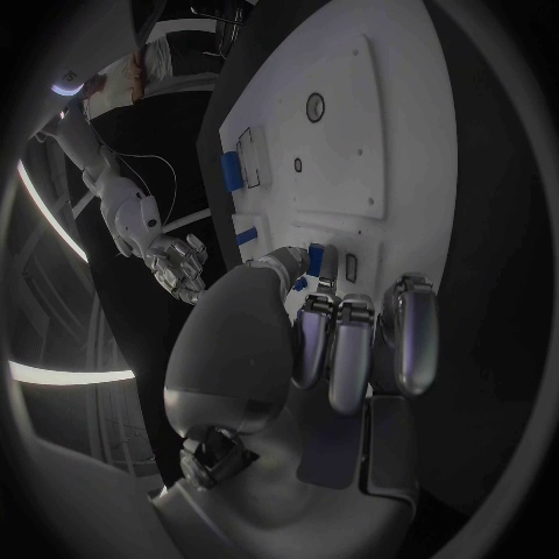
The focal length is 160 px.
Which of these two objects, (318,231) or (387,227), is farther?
(318,231)

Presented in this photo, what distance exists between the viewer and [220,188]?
1.379 ft

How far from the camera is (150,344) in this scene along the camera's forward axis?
108.8 cm

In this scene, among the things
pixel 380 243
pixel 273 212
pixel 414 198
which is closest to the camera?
pixel 414 198

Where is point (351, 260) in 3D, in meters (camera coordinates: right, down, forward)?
(0.066, -0.015, 0.142)

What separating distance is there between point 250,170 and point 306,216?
0.107m

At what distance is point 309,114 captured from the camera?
11.7cm

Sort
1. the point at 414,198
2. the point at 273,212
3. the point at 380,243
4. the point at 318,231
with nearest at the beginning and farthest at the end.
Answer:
the point at 414,198, the point at 380,243, the point at 318,231, the point at 273,212

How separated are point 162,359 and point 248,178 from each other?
61.78 inches

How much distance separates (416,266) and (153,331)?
162.2 centimetres

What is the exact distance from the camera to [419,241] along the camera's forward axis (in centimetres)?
9.0

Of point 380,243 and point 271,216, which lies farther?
point 271,216

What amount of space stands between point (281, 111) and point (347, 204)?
0.116 metres

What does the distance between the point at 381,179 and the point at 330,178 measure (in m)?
0.048

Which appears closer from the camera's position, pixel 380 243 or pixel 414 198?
pixel 414 198

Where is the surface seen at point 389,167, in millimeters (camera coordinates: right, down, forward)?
(80, -67, 91)

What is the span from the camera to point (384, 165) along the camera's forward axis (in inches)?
3.54

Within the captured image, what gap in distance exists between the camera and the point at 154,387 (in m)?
1.057

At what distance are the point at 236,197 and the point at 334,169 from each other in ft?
0.877

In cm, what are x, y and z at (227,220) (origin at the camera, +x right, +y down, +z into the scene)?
(-16.4, -14.4, 45.3)

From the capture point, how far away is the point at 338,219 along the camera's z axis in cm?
14.7

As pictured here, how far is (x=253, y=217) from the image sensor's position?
26.9 cm

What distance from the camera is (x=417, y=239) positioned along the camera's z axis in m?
0.092
